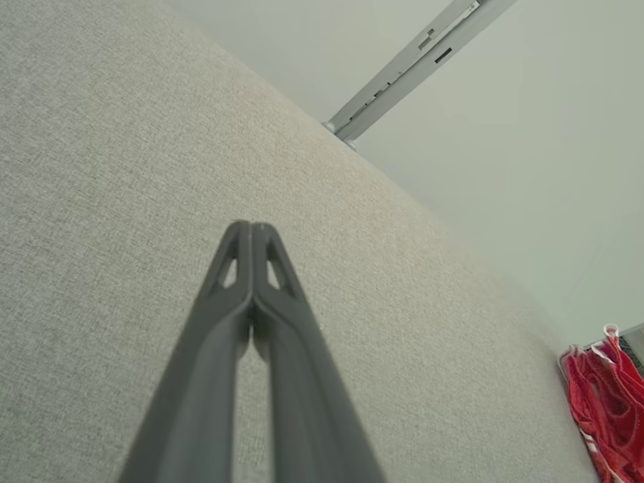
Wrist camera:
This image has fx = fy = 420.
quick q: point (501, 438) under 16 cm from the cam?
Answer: No
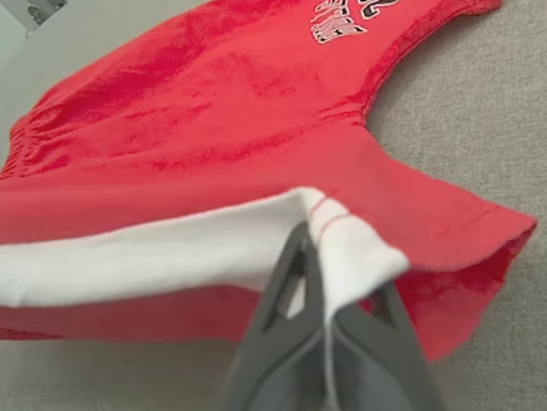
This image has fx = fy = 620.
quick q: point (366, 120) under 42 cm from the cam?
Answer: Yes
